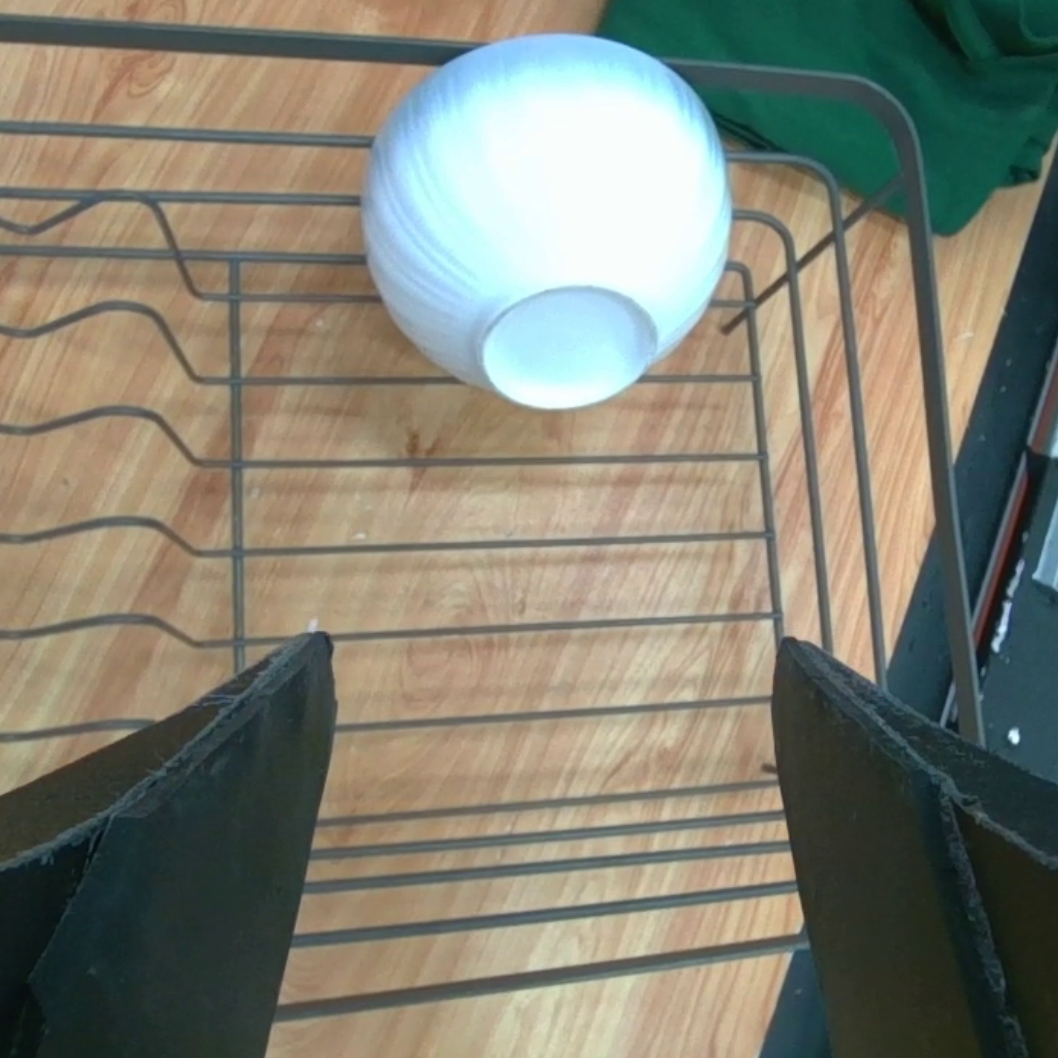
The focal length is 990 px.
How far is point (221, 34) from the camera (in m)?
0.267
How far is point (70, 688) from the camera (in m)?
0.338
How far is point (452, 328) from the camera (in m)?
0.290
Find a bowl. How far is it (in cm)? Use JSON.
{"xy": [548, 203], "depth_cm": 26.7}
